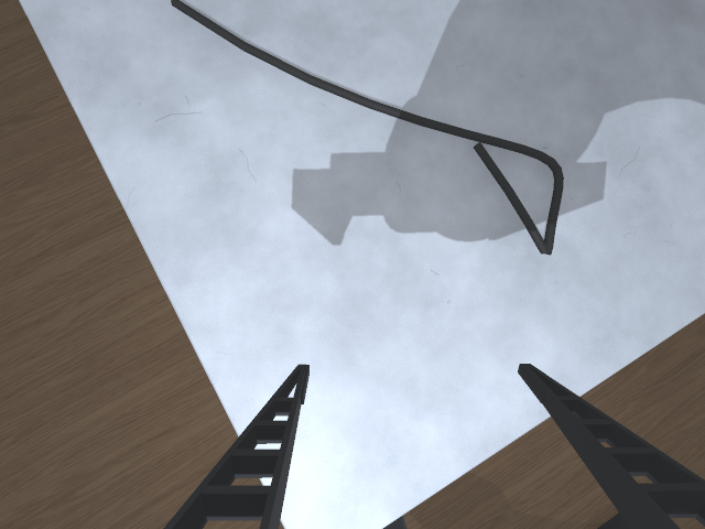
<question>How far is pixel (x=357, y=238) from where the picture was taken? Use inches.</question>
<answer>9 in</answer>
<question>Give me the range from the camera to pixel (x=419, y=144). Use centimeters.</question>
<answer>24 cm</answer>
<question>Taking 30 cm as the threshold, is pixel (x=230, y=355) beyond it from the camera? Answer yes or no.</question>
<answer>No</answer>
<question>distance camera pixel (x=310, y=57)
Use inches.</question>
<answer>10 in</answer>
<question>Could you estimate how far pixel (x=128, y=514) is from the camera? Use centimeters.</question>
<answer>92 cm</answer>
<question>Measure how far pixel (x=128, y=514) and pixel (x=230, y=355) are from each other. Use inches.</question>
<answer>46 in</answer>
